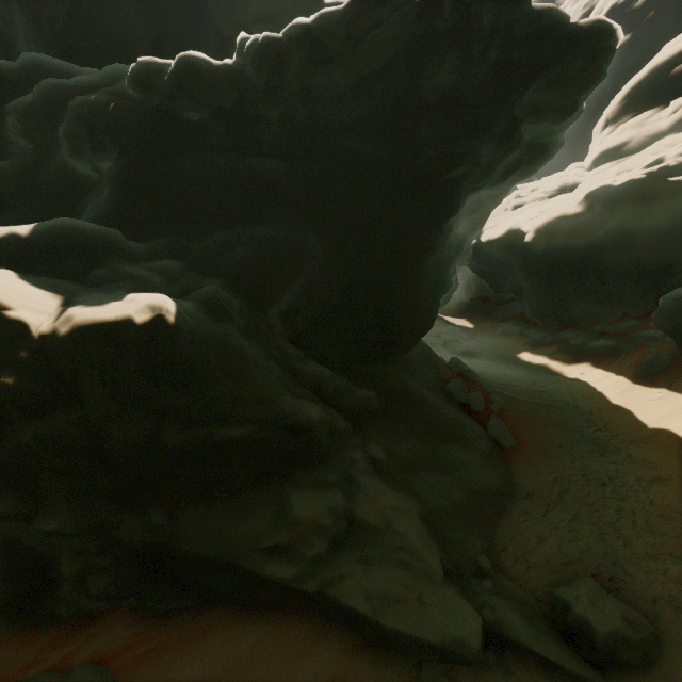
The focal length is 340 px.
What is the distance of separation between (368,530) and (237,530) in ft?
9.75

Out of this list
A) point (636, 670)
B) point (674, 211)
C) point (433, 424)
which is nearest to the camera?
point (636, 670)

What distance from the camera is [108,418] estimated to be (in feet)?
20.4

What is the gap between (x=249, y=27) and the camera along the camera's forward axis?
121ft

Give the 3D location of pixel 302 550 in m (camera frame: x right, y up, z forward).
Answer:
(-0.83, -4.47, 7.28)

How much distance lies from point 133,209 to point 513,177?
17.0 metres

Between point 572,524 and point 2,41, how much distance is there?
61.9 meters

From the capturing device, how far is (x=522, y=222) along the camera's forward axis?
28422mm

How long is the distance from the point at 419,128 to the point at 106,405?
45.1 ft

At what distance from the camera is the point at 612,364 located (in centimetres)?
1984

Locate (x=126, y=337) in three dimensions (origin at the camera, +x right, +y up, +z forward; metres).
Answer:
(-3.96, 0.07, 6.28)

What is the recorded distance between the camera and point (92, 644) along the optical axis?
7.91 meters

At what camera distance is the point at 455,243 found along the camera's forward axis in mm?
18500

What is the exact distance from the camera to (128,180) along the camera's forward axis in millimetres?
12664

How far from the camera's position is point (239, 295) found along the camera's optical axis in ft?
36.1

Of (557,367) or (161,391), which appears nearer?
(161,391)

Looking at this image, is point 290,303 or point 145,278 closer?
point 145,278

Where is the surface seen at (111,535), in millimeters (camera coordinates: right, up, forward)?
(-4622, -3914, 6863)

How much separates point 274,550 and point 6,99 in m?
28.4

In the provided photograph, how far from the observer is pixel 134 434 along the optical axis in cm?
615

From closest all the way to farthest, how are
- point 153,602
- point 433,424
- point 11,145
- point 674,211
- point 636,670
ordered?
point 636,670 → point 153,602 → point 433,424 → point 674,211 → point 11,145

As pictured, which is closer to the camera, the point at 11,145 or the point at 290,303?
the point at 290,303

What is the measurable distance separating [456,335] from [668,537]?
66.4 ft
